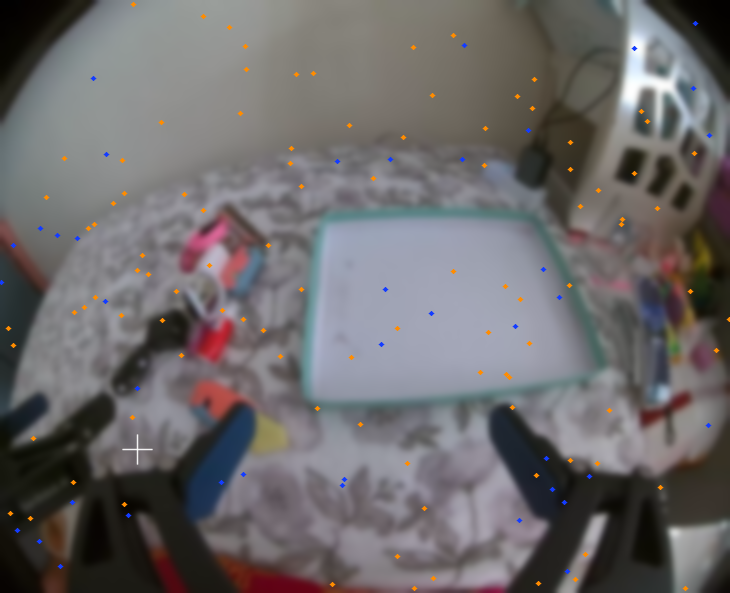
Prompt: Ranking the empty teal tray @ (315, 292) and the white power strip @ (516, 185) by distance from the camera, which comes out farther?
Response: It would be the white power strip.

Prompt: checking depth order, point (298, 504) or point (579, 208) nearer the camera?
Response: Point (298, 504), it seems.

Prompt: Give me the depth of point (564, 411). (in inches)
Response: 8.5 inches from the camera.

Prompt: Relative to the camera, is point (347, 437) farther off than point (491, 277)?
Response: No.

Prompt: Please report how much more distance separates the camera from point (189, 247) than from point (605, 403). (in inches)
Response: 3.5 inches more distance.

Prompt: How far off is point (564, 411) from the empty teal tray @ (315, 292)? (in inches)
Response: approx 10.9 inches

